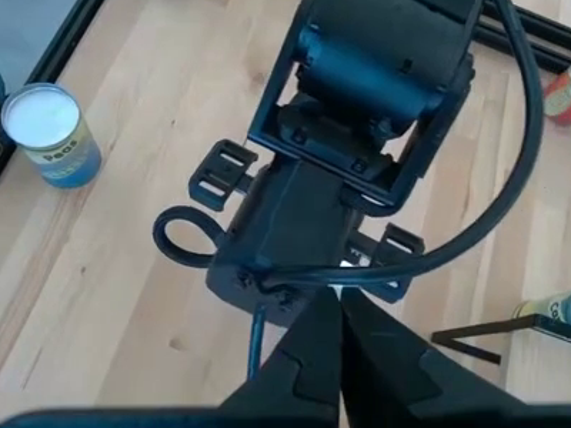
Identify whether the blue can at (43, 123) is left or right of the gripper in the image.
Left, no doubt.
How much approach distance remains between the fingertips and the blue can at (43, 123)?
34.5 cm forward.
